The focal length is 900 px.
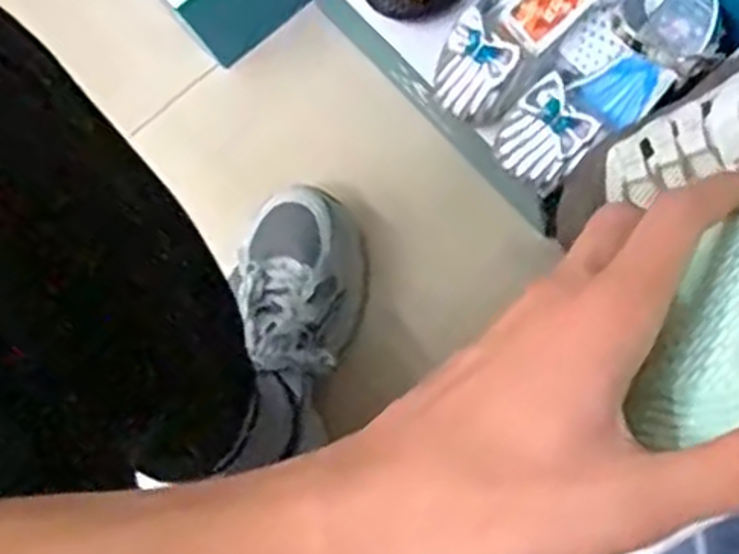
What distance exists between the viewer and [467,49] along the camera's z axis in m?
0.689

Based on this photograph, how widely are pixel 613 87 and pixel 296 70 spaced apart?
0.326 metres

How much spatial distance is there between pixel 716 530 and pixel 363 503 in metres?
0.111

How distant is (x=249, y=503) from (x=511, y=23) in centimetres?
55.2

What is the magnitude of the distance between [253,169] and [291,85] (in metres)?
0.089

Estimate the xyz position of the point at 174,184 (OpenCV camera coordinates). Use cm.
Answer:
(-18.3, -8.8, 92.5)

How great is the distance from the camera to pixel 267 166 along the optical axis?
2.958ft

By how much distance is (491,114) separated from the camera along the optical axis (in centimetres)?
69.2

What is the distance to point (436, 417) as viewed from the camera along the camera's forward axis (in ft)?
0.822

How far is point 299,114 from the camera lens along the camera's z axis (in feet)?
2.894

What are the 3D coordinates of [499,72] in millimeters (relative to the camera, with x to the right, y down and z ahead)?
(100, -155, 680)

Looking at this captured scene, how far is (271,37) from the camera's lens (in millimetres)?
908

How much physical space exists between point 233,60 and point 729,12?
0.478 metres

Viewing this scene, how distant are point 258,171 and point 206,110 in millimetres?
79

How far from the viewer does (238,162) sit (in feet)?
2.985

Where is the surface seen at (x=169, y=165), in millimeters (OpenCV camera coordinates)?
(-188, -108, 929)

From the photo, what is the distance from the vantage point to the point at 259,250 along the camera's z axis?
2.570 ft

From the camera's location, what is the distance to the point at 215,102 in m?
0.917
